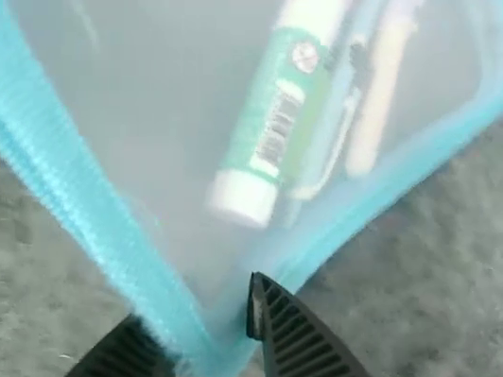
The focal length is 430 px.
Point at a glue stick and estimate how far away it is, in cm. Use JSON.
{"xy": [248, 183], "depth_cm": 15.7}
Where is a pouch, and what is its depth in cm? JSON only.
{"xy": [210, 142], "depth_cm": 15.8}
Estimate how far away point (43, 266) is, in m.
0.164
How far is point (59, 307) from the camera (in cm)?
16.6
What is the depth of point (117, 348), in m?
0.097
